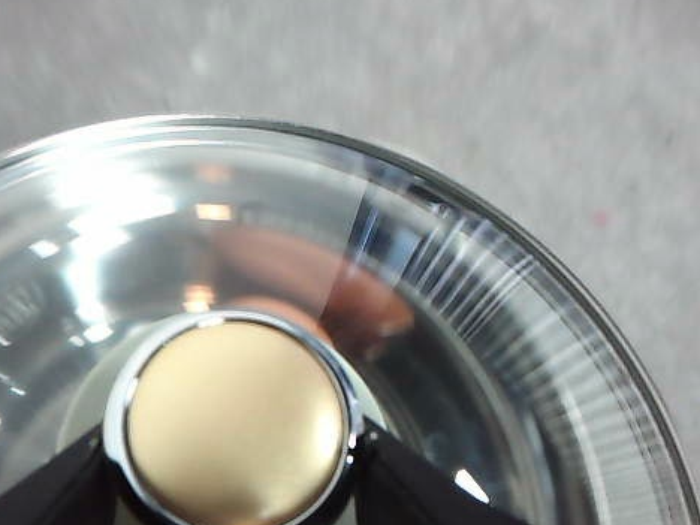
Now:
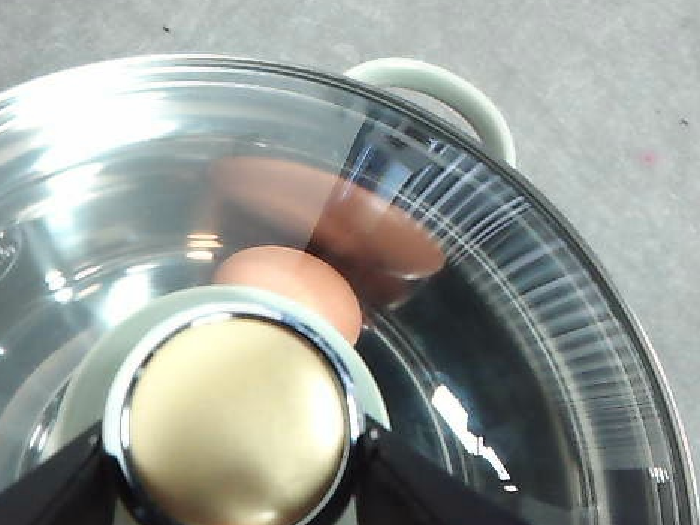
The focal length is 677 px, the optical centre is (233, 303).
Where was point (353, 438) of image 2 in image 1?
moved
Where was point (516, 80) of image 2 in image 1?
[481, 150]
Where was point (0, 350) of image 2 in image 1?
[17, 390]
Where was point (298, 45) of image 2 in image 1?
[284, 119]
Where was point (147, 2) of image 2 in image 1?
[149, 81]
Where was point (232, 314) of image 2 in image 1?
moved
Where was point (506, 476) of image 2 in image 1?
hidden
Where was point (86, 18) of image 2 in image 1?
[94, 95]
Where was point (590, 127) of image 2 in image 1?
[548, 192]
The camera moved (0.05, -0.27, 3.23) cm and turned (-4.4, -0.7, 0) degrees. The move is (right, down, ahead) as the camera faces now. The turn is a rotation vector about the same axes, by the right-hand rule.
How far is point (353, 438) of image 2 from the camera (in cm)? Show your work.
Match in image 1: it moved, so can't triangulate
Depth by eye ≈ 12.2 cm
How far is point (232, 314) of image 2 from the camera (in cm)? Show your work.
Match in image 1: it moved, so can't triangulate
Depth by eye ≈ 13.0 cm
